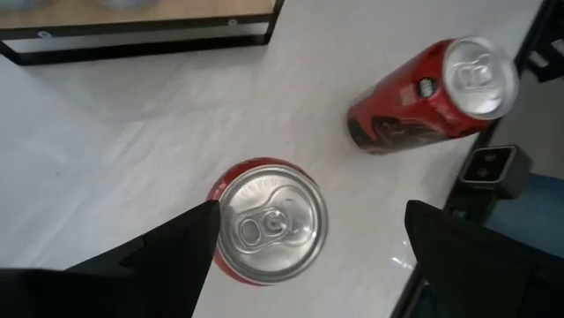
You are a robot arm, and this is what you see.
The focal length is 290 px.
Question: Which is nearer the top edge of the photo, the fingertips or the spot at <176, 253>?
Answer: the fingertips

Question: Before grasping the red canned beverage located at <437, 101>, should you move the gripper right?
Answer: yes

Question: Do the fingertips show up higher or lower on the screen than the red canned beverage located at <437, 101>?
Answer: lower

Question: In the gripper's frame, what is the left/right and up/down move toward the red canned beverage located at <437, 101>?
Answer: 8.1cm right, 3.1cm up

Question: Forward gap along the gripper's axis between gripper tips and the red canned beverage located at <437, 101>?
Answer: 7.6cm

